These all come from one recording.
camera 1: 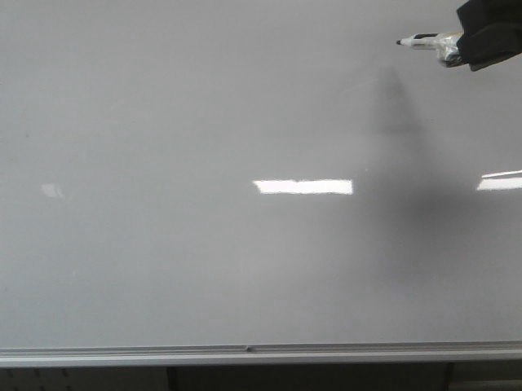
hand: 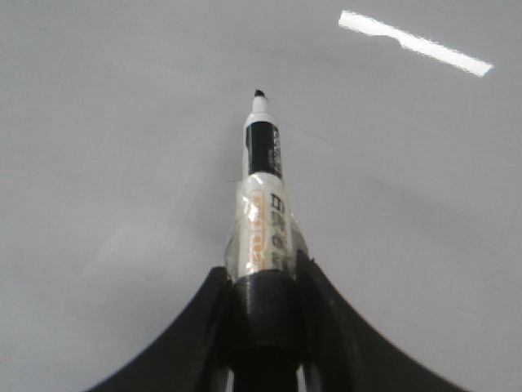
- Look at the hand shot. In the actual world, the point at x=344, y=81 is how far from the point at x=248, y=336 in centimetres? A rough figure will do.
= 16
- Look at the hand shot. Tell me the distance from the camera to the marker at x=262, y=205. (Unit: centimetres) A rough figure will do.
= 13
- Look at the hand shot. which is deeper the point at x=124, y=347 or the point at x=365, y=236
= point at x=124, y=347
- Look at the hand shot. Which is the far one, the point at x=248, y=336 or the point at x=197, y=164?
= point at x=197, y=164
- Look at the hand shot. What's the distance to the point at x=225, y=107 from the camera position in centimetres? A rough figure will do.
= 22
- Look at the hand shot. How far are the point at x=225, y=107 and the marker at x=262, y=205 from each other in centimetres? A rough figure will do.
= 11
